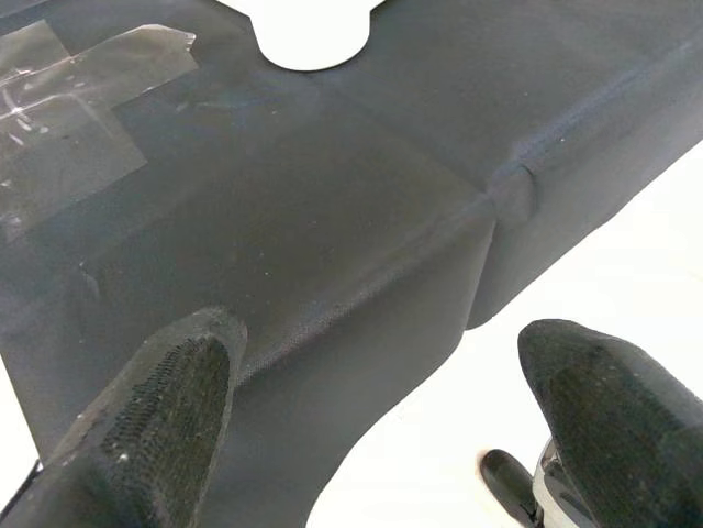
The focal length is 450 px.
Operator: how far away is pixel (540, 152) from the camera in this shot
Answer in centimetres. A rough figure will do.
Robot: 20 cm.
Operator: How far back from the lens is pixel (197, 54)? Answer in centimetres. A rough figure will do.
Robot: 25 cm.
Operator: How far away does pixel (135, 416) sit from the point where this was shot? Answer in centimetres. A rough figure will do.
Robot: 6 cm.
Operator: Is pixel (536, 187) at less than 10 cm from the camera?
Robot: No.
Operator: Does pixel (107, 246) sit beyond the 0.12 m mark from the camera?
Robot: Yes.
